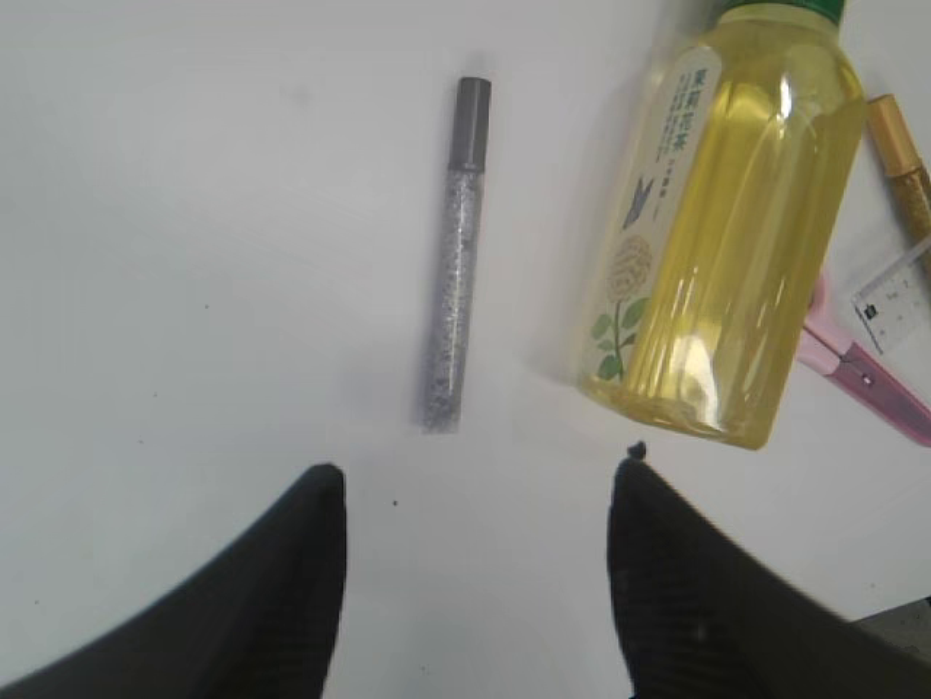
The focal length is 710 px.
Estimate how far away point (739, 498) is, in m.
0.305
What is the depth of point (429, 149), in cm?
26.1
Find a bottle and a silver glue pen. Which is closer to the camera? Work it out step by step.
Bottle: at (712, 248), depth ≈ 23.1 cm
Silver glue pen: at (453, 264), depth ≈ 25.6 cm
Compare the depths: 23.1 < 25.6
Closer to the camera: bottle
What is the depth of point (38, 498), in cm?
24.6
